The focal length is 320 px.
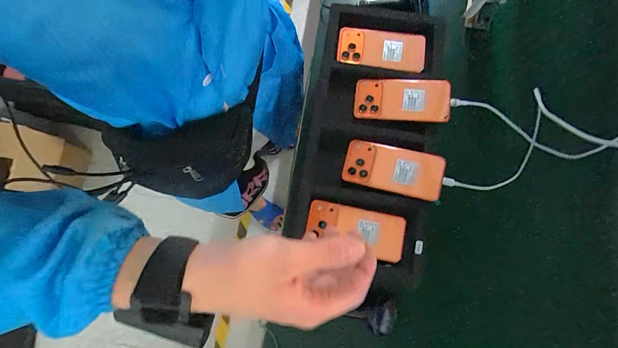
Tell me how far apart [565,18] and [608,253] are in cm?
40.4

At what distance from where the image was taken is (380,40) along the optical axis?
24.02 inches

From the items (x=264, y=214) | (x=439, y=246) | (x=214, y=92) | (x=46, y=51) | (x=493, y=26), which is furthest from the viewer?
(x=264, y=214)

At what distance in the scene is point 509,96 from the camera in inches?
27.18

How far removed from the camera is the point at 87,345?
4.570 feet

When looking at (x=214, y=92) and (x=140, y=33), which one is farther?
(x=214, y=92)

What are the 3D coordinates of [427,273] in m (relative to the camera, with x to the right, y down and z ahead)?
(0.194, 0.163, 0.523)

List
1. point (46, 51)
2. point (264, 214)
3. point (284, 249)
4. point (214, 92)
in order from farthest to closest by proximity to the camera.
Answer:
point (264, 214) → point (214, 92) → point (46, 51) → point (284, 249)

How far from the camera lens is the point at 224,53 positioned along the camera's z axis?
1.276ft

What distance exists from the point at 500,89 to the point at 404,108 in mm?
298

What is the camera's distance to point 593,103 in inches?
20.18

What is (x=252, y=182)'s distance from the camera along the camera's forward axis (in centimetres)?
76.6

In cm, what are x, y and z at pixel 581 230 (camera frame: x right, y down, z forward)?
(41.7, 8.6, 48.9)

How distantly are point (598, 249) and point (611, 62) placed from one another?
27.2cm

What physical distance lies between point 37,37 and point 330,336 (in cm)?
66.3

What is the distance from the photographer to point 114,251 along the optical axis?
0.203 m

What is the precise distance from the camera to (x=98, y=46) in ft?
0.922

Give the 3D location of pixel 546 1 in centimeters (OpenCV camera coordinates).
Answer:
(45.1, -32.6, 60.7)

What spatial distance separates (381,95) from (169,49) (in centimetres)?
37.6

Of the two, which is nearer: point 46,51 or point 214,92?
point 46,51

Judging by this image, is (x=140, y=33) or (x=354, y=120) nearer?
(x=140, y=33)

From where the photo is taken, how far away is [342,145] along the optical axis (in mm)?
577

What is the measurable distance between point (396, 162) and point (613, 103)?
32.3 centimetres
